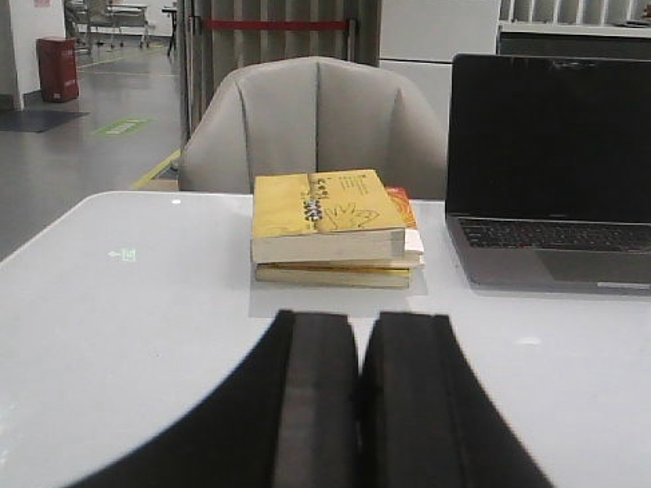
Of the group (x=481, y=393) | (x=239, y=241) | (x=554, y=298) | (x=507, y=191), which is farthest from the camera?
(x=507, y=191)

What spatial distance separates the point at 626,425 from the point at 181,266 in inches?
17.60

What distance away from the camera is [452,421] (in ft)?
0.279

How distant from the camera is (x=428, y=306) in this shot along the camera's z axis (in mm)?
612

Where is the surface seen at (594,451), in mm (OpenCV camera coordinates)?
(172, 133, 421)

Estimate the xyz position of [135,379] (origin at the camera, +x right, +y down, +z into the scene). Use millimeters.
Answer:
(-139, 99, 500)

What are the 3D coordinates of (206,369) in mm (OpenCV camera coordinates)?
(-90, 95, 512)

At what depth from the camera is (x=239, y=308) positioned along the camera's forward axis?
61.0 cm

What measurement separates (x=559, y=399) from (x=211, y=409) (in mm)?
440

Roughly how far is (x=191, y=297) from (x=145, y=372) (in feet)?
0.427

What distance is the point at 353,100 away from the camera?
1.183m

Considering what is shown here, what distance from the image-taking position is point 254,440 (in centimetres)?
8.0

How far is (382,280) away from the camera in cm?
64.4

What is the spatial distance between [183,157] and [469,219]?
51.6 centimetres

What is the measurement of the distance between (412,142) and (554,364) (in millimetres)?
684

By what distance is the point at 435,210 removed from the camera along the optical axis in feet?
2.891

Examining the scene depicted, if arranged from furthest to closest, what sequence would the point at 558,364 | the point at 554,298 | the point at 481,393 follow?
the point at 554,298 → the point at 558,364 → the point at 481,393

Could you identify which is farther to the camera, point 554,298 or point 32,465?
point 554,298

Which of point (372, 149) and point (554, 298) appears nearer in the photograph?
point (554, 298)

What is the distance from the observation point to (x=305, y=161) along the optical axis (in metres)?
1.207

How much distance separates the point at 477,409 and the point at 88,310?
56.5 cm

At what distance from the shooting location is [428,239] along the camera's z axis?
77.4cm

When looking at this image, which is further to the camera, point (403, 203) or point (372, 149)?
point (372, 149)
